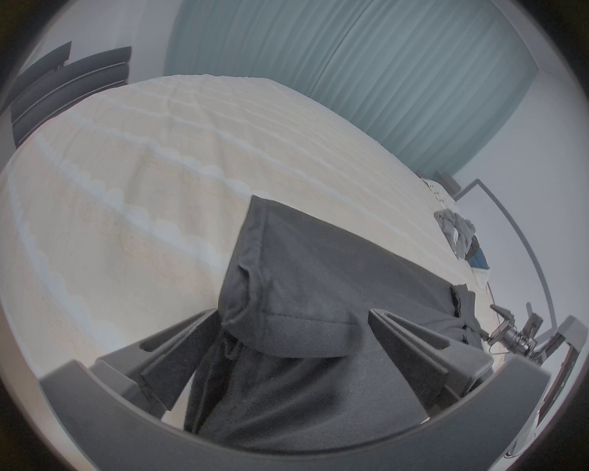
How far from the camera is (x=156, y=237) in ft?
0.291

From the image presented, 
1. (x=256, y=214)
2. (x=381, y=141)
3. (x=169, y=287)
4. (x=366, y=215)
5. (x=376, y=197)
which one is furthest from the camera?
(x=381, y=141)

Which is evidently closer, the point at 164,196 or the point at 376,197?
the point at 164,196

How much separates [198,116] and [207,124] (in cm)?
3.4

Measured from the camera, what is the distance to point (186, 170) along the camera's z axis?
0.129 metres

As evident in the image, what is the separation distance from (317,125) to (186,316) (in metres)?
0.518

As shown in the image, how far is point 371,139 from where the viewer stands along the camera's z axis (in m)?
0.888

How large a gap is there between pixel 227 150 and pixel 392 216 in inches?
11.76

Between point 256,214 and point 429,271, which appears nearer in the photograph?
point 256,214

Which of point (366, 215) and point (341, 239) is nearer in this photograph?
point (341, 239)

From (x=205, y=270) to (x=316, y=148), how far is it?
0.294 meters

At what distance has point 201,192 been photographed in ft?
0.410

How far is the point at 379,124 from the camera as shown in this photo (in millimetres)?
1137

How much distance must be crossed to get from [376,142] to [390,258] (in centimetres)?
116.2

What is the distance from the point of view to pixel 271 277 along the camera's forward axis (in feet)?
0.352

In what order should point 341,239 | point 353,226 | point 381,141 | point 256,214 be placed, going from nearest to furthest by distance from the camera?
point 256,214, point 341,239, point 353,226, point 381,141

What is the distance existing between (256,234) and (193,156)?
11.5cm

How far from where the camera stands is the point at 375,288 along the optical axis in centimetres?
14.3

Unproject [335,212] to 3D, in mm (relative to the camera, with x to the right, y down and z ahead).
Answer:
(52, -29, 194)

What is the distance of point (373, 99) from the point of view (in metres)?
0.993

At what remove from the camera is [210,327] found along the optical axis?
7.4cm

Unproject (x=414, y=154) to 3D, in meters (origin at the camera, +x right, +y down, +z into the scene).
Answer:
(1.210, -0.815, 1.243)

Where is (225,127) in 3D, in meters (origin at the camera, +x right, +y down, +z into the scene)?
(-0.100, -0.160, 0.195)
